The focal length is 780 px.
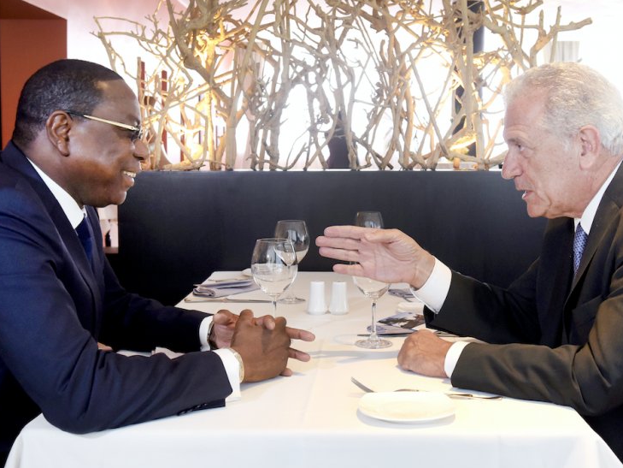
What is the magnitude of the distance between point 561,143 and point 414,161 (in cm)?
177

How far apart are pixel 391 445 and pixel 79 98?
95 centimetres

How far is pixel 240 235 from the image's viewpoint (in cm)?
347

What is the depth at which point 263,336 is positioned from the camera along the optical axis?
59.5 inches

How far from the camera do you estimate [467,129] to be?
3451mm

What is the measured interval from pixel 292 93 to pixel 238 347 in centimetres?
213

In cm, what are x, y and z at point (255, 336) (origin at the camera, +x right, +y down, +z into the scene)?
(-11, 20, 150)

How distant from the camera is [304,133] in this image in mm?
3497

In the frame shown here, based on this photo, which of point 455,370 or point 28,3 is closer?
point 455,370

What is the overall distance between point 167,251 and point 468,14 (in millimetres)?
1718

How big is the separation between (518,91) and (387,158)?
1658 millimetres

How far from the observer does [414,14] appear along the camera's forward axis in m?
3.54

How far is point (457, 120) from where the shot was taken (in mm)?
3349

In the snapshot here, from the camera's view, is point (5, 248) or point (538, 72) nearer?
point (5, 248)

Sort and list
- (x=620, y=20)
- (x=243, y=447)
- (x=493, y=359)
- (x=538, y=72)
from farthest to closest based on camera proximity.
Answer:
1. (x=620, y=20)
2. (x=538, y=72)
3. (x=493, y=359)
4. (x=243, y=447)

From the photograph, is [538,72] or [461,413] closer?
[461,413]

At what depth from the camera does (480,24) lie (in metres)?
3.43

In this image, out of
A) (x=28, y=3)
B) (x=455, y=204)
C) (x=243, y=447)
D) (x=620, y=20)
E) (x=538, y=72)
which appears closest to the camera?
(x=243, y=447)

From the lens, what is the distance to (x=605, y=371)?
4.67 ft

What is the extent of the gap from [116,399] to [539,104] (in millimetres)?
1116

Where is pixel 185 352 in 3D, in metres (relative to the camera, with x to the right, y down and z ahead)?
(-0.32, 0.30, 1.95)

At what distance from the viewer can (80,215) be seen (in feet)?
5.64

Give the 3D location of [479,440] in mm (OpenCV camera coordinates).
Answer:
(269, 331, 1238)
